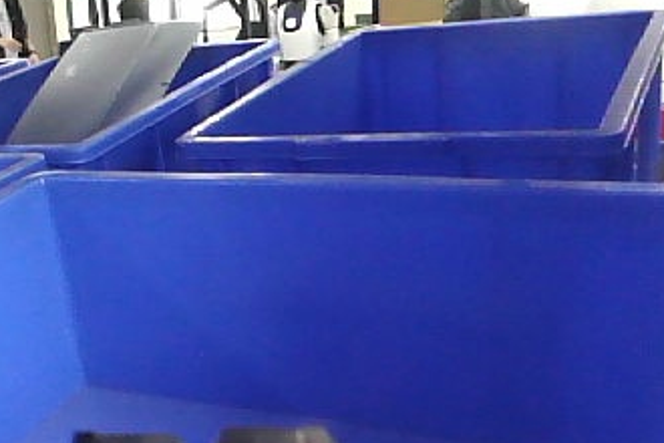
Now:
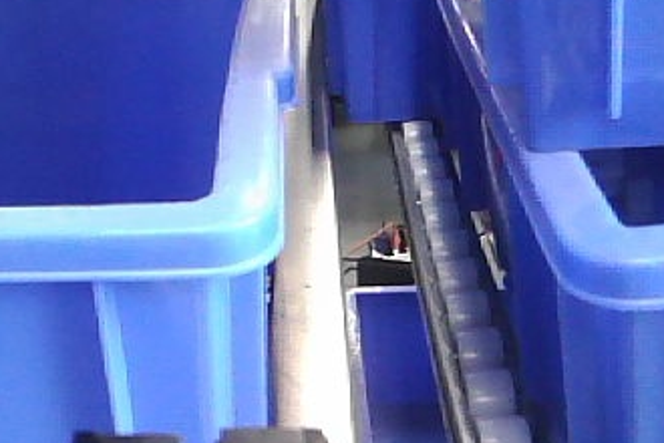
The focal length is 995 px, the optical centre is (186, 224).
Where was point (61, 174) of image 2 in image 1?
[510, 405]
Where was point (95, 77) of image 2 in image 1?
[560, 315]
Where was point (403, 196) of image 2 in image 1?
out of view
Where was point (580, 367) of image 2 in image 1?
out of view
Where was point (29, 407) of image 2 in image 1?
out of view
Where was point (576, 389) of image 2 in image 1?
out of view
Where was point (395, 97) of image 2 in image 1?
out of view
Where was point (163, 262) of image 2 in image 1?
out of view
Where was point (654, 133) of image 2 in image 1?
out of view
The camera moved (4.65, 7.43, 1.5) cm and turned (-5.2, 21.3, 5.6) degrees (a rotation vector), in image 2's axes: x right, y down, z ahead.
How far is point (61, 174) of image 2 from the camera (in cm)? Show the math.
Match in image 1: (510, 405)
Lens distortion: small
With the camera's turn undone = (510, 405) rotated by (5.2, -21.3, -5.6) degrees = (139, 293)
Shift in y = 293 - 174 = 119 px
Pixels from centre = 293 - 224 = 69 px
Depth = (focal length · move down - pixels from centre · move ahead) / shift = (995 · 7.43 - 69 · 1.5) / 119 = (7392.85 - 103.5) / 119 = 7289.35 / 119 = 61.3 cm
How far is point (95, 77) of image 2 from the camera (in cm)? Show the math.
Match in image 1: (560, 315)
Lens distortion: small
With the camera's turn undone = (560, 315) rotated by (5.2, -21.3, -5.6) degrees = (176, 204)
Shift in y = 204 - 77 = 127 px
Pixels from centre = 204 - 224 = -20 px
Depth = (focal length · move down - pixels from centre · move ahead) / shift = (995 · 7.43 - (-20) · 1.5) / 127 = (7392.85 - (-30)) / 127 = 7422.85 / 127 = 58.4 cm
